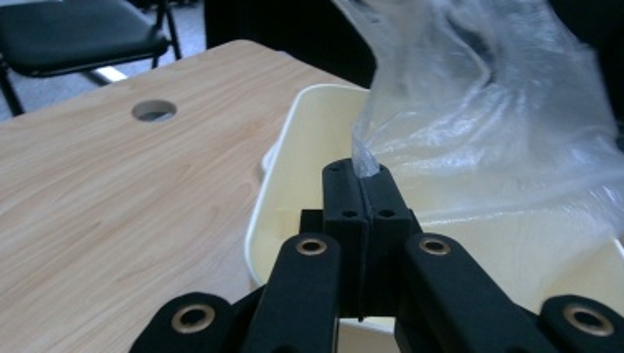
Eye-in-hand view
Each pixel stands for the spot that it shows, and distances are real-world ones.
<question>Distance from pixel x=83, y=117 to pixel x=575, y=320?</question>
<answer>46 centimeters</answer>
<question>Depth of pixel x=2, y=264 from the viewer?</question>
<answer>26 centimeters</answer>
<question>What is the depth value of pixel x=85, y=249?</question>
<answer>28 centimeters</answer>
